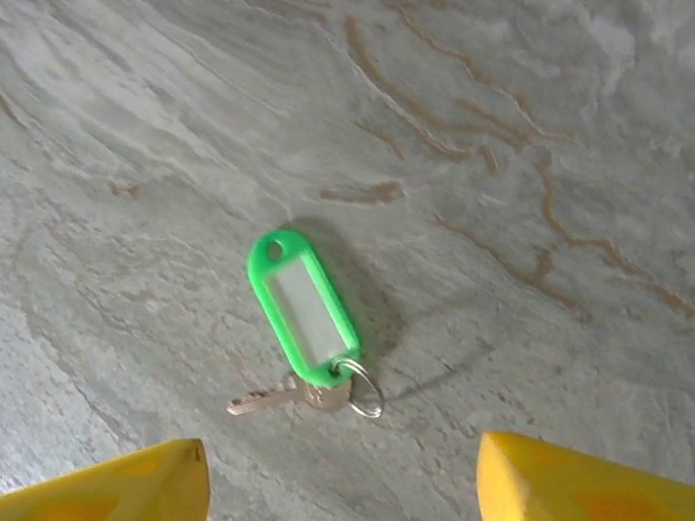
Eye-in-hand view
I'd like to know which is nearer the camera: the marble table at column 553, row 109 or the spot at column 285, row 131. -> the marble table at column 553, row 109
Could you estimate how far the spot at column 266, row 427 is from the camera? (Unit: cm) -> 16.3 cm
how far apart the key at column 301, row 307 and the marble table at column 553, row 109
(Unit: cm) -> 8.7 cm
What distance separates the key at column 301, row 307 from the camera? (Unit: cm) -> 15.7 cm
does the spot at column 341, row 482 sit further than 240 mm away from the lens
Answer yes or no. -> no
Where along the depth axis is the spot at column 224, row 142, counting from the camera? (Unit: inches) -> 6.4 in
